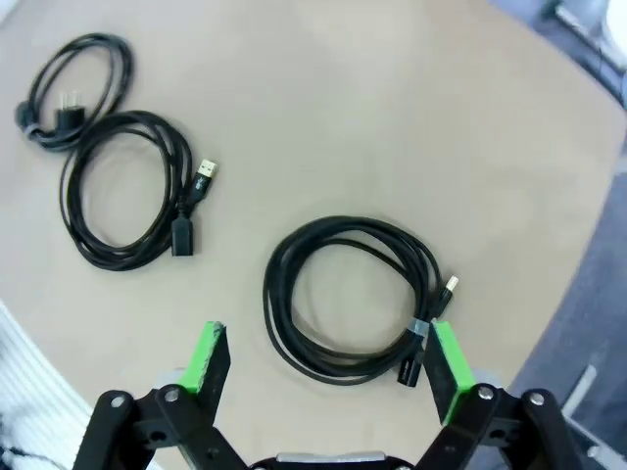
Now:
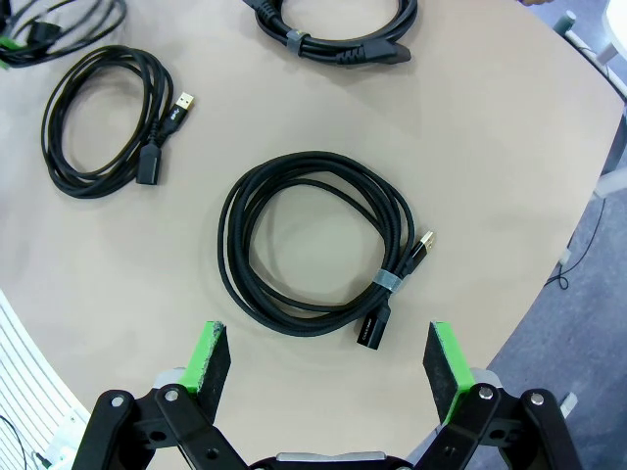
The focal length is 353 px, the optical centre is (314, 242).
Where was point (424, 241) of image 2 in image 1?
[449, 286]
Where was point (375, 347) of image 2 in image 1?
[414, 385]
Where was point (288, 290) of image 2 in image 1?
[330, 342]
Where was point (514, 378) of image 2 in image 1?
[535, 361]
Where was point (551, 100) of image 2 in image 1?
[557, 128]
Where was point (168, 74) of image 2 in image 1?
[184, 140]
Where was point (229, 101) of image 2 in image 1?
[252, 166]
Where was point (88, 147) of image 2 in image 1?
[114, 218]
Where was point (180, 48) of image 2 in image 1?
[191, 110]
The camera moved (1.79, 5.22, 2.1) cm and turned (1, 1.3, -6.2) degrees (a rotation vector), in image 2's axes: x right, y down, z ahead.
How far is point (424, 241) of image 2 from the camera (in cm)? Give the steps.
Same point in image 1: (449, 286)
Lens distortion: too large to triangulate
Depth by eye ≈ 24.4 cm
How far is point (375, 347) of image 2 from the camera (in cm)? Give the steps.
Same point in image 1: (414, 385)
Lens distortion: too large to triangulate
Depth by eye ≈ 23.6 cm
